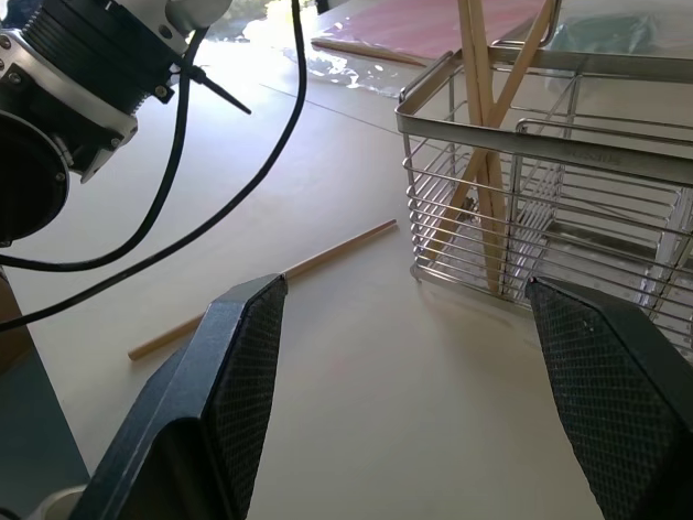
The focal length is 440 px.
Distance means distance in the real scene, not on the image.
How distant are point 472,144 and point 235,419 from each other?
18.3 centimetres

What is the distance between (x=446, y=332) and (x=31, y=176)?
0.25 metres

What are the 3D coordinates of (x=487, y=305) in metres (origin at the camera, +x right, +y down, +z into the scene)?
(0.098, 0.032, 0.304)

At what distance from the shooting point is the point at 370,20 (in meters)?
0.75

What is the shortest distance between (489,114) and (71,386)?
34.9cm

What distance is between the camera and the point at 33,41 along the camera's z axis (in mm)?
201

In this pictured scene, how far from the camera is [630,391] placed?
0.06 m

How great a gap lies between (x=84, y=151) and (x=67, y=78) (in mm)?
38

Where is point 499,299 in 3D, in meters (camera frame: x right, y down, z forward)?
(0.107, 0.027, 0.305)

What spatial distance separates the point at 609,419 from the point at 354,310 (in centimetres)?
25.7

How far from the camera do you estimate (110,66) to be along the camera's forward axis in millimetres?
215

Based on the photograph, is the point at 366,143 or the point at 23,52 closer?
the point at 23,52

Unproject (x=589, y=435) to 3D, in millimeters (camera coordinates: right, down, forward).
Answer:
(42, 30, 75)

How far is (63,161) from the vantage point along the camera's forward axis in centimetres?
21.5

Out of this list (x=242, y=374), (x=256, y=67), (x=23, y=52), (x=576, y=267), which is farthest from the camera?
(x=256, y=67)

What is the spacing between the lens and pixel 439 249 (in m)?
0.33

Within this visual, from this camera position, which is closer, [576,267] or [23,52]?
[23,52]

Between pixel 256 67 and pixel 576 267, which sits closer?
pixel 576 267

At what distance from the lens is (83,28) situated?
203 millimetres

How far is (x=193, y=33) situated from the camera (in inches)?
10.24

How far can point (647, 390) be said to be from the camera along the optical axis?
6.1 cm

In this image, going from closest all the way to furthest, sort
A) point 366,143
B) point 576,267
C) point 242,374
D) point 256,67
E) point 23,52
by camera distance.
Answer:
point 242,374 < point 23,52 < point 576,267 < point 366,143 < point 256,67
